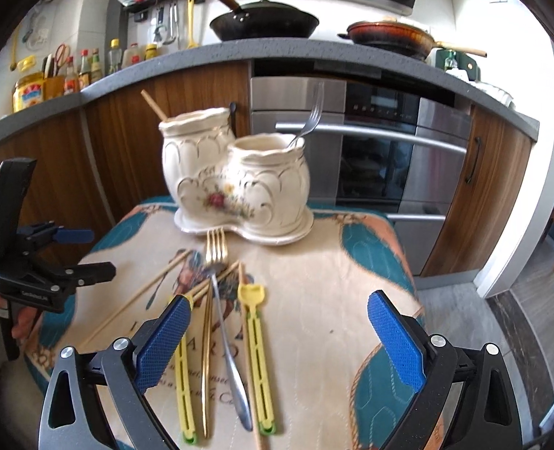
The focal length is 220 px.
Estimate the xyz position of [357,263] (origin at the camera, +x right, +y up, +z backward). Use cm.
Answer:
(8.9, -4.2, -23.7)

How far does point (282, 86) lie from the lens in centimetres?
40.0

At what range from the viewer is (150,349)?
64 mm

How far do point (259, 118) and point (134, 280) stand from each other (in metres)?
0.39

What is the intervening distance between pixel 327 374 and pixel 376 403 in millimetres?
46

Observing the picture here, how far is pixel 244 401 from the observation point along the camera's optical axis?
4.79 inches

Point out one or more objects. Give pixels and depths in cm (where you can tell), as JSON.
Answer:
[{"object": "gold utensil", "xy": [205, 356], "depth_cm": 15.0}, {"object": "wooden chopstick", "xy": [152, 105]}, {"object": "silver fork", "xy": [232, 366], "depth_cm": 14.6}, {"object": "white twin-cup holder", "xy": [236, 182], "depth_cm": 21.8}, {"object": "oven", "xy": [371, 146], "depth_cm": 46.9}]

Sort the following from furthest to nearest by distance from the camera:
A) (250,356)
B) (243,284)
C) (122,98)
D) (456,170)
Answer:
(456,170) > (122,98) > (243,284) > (250,356)

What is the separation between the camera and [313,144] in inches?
18.58

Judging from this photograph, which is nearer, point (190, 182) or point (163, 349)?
point (163, 349)

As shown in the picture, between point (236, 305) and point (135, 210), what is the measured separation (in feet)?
0.92

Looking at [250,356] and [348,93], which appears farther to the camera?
[348,93]

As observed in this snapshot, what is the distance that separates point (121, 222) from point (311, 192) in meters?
0.42

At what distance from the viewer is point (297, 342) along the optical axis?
0.16m

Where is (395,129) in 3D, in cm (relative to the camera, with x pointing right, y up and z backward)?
(27.6, 22.8, -44.0)

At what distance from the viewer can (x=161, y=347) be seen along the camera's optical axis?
0.238ft

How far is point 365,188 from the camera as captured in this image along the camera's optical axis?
0.53 m

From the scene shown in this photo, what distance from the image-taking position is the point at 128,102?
39.4 centimetres
